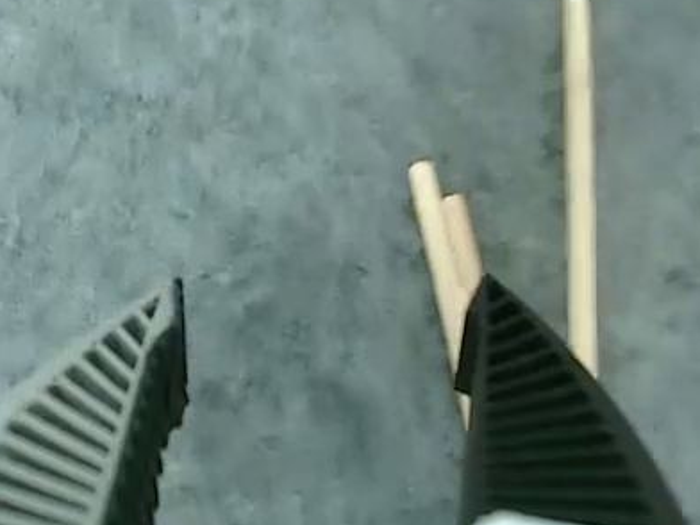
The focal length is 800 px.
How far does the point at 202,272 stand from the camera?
178mm

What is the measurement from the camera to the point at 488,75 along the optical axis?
0.201m

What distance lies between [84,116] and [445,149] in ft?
0.280

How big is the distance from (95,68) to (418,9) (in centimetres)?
8.0

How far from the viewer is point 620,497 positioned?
8.8cm

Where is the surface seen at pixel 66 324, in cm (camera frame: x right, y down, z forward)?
(-6.0, 1.3, 17.0)

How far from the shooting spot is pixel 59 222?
6.75 inches

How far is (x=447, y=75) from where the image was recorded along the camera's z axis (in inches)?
7.81

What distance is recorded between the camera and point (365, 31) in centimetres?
19.4

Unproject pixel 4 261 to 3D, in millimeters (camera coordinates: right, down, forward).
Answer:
(-74, 0, 168)

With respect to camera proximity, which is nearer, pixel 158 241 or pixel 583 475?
pixel 583 475

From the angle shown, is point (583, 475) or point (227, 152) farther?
point (227, 152)

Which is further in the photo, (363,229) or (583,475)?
(363,229)

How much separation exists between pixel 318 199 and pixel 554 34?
7.7cm

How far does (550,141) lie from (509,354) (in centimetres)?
10.5

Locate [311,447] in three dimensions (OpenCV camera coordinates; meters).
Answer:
(-0.009, 0.041, 0.181)

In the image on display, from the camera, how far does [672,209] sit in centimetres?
21.1

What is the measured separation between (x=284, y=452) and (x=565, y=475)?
97 millimetres

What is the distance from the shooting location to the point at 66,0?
0.177 metres

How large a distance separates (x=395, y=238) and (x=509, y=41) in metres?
0.060

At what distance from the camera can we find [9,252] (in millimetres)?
168
